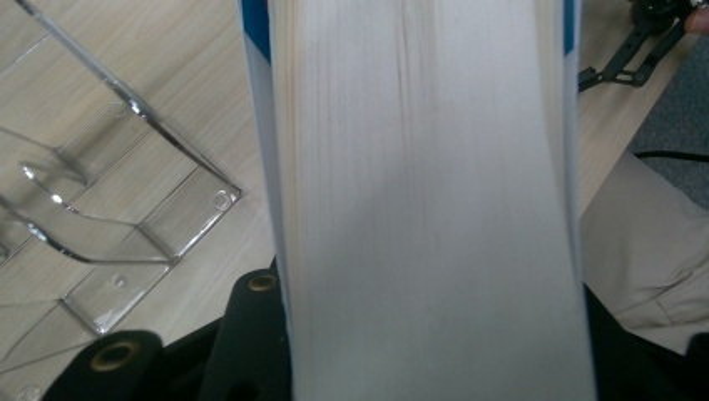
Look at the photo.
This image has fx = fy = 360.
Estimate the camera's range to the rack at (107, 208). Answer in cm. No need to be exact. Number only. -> 31
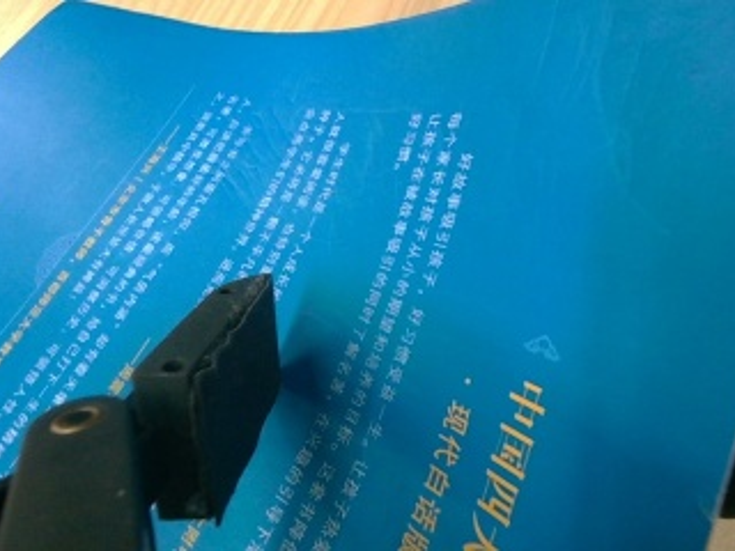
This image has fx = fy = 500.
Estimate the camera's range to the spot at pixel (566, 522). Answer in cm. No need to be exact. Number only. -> 7
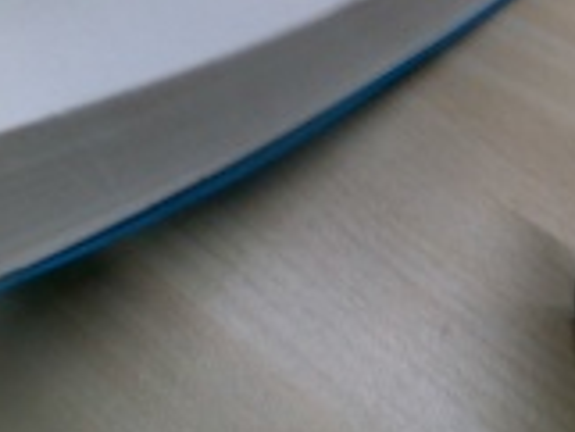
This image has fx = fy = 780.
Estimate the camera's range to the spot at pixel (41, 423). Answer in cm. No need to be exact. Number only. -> 10
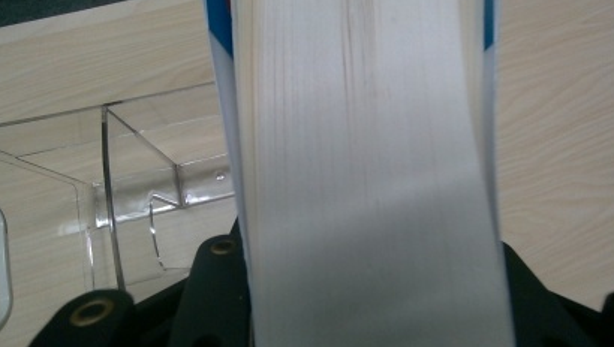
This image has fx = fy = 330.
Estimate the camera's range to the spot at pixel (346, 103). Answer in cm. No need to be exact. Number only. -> 6
